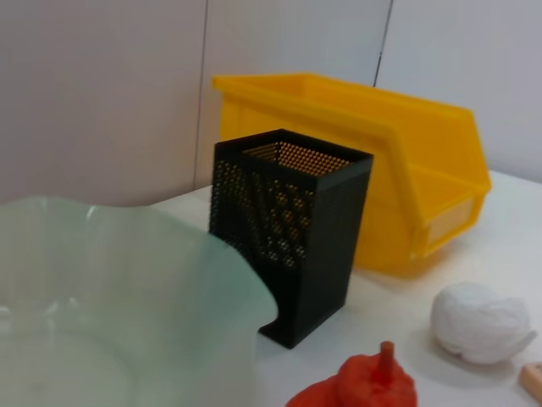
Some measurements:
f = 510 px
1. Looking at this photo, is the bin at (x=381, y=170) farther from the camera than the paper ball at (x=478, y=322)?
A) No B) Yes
B
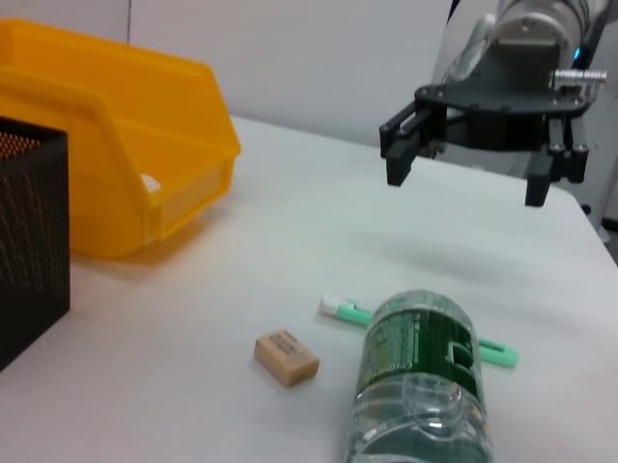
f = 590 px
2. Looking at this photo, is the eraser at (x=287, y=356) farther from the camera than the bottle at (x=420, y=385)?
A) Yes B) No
A
